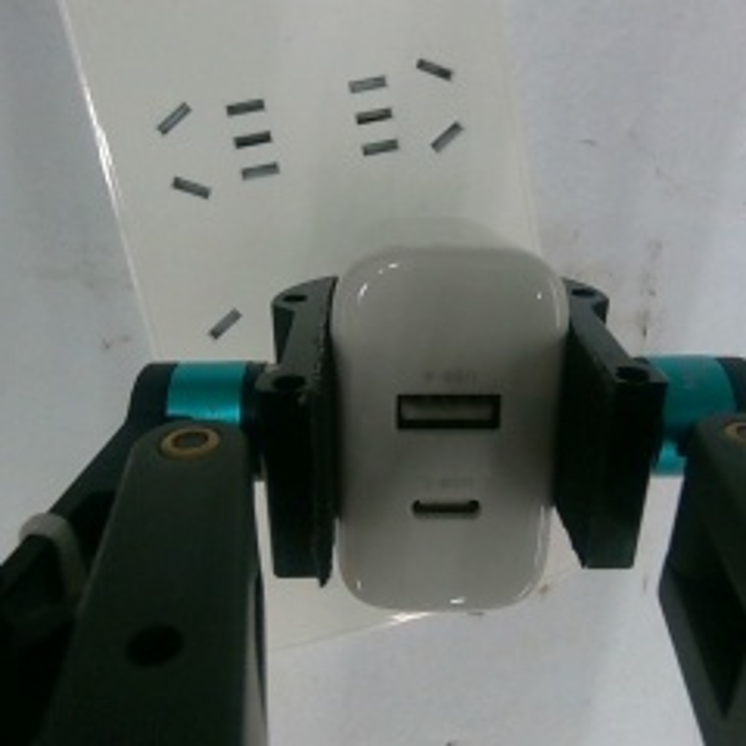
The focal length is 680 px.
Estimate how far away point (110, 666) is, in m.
0.046
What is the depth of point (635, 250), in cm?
18.2
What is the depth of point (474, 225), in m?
0.145
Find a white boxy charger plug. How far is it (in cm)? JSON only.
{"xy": [449, 315], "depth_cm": 9.2}
